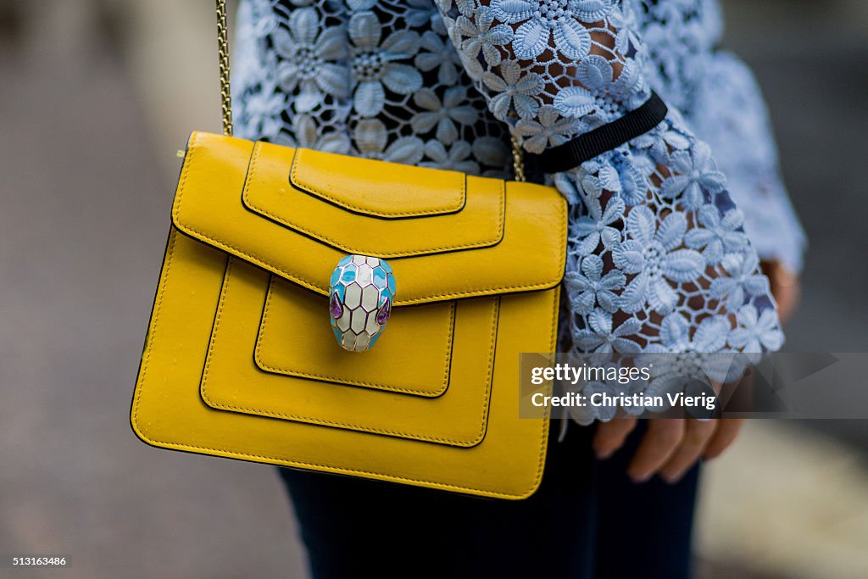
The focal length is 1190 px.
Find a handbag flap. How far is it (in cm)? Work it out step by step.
Location: (335, 229)
Edges: (179, 191), (564, 250)
Size in the image = sqrt((564 - 179)^2 + (250 - 191)^2) = 389 px
Physical size: about 20.8 cm
Distance from the camera = focal length * physical size / size in the image = 1190 * 20.8 / 389 = 63.6 cm
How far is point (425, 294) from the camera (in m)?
0.63
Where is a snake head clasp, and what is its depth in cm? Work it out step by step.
Location: (360, 300)
Edges: (353, 351), (366, 255)
Size in the image = sqrt((366 - 353)^2 + (351 - 255)^2) = 97 px
Physical size: about 4.9 cm
Distance from the camera = focal length * physical size / size in the image = 1190 * 4.9 / 97 = 60.1 cm
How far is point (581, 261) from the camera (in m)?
0.65
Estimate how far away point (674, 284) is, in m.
0.66
